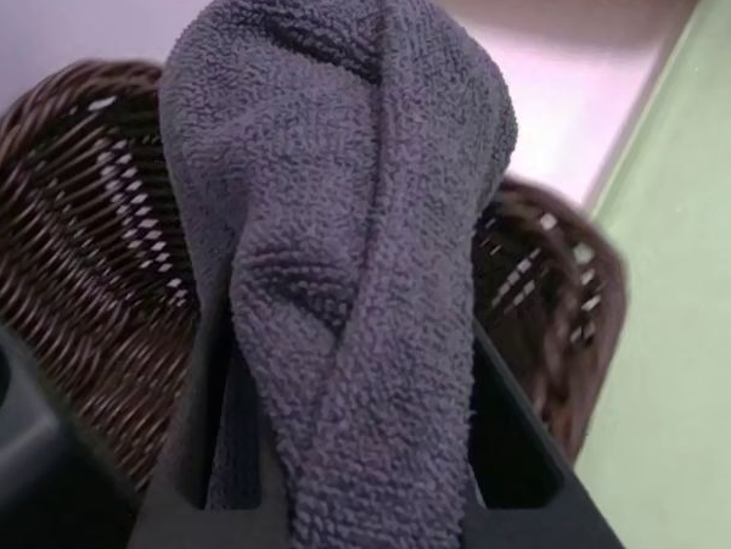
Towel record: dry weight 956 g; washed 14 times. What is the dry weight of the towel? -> 956 g
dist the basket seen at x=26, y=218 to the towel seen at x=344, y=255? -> Approximately 19.4 centimetres.
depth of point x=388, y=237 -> Approximately 9.7 centimetres.
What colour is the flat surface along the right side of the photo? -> pale green
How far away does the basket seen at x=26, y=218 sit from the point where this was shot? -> Approximately 25.3 centimetres.
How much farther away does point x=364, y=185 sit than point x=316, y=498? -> Approximately 2.2 centimetres.
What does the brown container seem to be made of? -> woven wicker or a wicker-like material
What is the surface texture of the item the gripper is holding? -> fuzzy, looped terry texture
